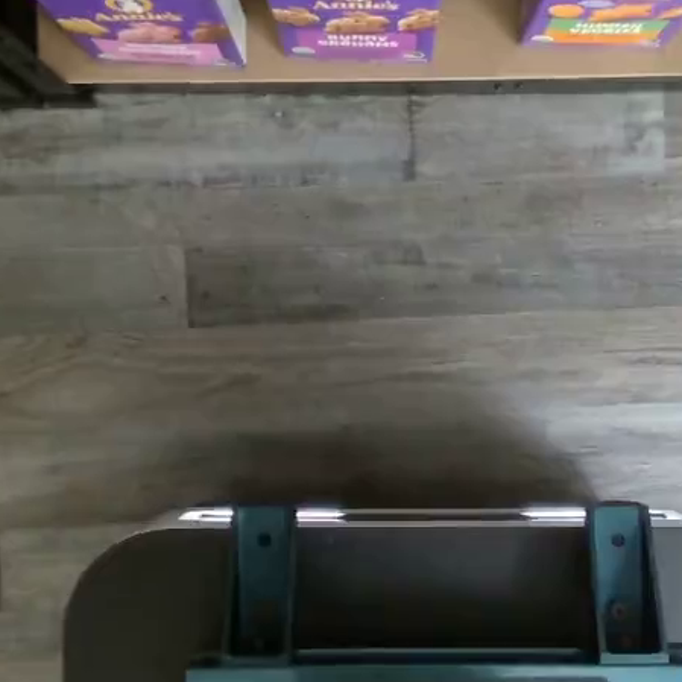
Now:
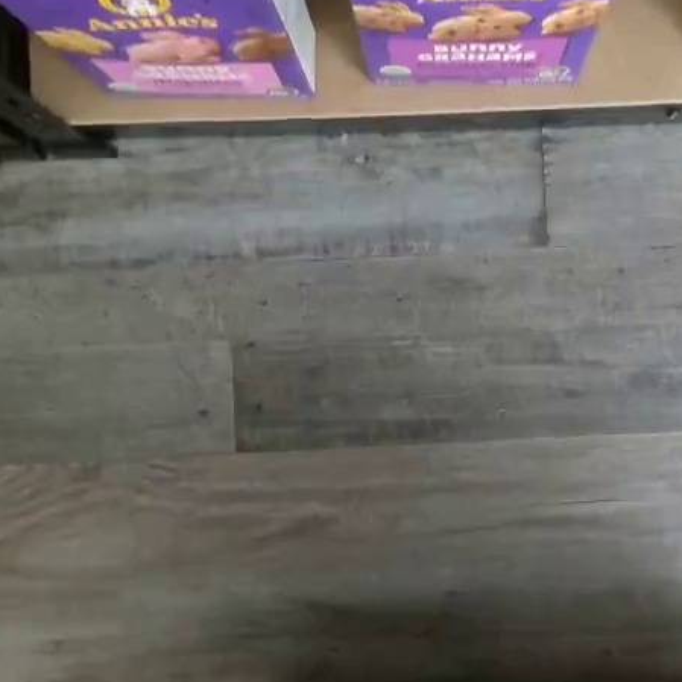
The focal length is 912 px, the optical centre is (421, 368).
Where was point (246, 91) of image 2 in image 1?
[197, 62]
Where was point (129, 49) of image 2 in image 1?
[119, 32]
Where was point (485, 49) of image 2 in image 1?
[362, 38]
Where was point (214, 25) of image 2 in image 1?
[179, 19]
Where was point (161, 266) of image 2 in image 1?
[131, 190]
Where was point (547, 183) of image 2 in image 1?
[414, 135]
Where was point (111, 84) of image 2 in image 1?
[101, 55]
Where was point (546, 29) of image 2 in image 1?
[401, 28]
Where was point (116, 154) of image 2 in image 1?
[96, 105]
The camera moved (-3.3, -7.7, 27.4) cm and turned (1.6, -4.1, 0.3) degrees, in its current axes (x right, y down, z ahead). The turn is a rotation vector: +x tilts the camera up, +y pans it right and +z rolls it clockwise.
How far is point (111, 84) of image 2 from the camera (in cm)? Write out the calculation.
In image 1: (101, 55)
Lens distortion: small
Without the rotation = (101, 55) rotated by (-1.6, 4.1, -0.3) degrees = (174, 91)
Shift in x = 174 − 111 = 63 px
Pixels from centre = 174 − 421 = -247 px
Depth = (focal length × move right − pixels from centre × move ahead) ÷ shift = (912 × (-3.3) − (-247) × 27.4) ÷ 63 = (-3009.6 − (-6767.8)) ÷ 63 = 3758.2 ÷ 63 = 59.7 cm
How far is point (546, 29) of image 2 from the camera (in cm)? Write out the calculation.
In image 1: (401, 28)
Lens distortion: small
Without the rotation = (401, 28) rotated by (-1.6, 4.1, -0.3) degrees = (464, 56)
Shift in x = 464 − 546 = -82 px
Pixels from centre = 464 − 421 = 43 px
Depth = (focal length × move right − pixels from centre × move ahead) ÷ shift = (912 × (-3.3) − 43 × 27.4) ÷ (-82) = (-3009.6 − 1178.2) ÷ (-82) = -4187.8 ÷ (-82) = 51.1 cm
